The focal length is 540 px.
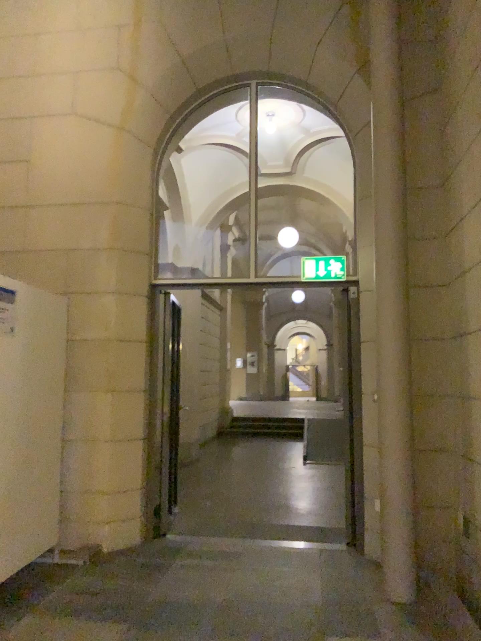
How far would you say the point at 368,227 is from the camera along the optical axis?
408 centimetres

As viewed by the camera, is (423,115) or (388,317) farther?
(423,115)

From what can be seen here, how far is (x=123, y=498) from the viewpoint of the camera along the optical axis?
13.9ft

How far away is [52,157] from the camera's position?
460 cm

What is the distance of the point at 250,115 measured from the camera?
4.68 m

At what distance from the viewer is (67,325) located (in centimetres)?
427

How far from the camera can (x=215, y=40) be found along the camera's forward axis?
452cm

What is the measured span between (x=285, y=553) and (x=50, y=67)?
4.49 metres

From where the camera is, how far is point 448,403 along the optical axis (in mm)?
3830

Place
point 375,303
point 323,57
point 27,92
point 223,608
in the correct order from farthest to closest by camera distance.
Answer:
point 27,92 → point 323,57 → point 375,303 → point 223,608

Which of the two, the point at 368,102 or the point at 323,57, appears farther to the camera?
the point at 323,57

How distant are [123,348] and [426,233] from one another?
256 cm

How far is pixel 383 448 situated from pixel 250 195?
2.41 meters

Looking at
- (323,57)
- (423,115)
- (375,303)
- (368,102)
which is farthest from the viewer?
(323,57)

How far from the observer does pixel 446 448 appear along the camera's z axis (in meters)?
3.81

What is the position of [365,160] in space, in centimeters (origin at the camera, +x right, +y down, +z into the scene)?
(99, -121, 422)

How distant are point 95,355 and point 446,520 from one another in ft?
9.52

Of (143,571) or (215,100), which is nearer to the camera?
(143,571)

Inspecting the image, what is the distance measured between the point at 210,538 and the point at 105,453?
3.66 feet

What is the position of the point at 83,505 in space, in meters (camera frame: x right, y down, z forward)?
(-1.21, 1.49, 4.14)

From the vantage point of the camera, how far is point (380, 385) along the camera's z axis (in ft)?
11.1

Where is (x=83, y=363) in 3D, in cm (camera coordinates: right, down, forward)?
(-125, 40, 428)

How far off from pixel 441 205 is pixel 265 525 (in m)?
3.06
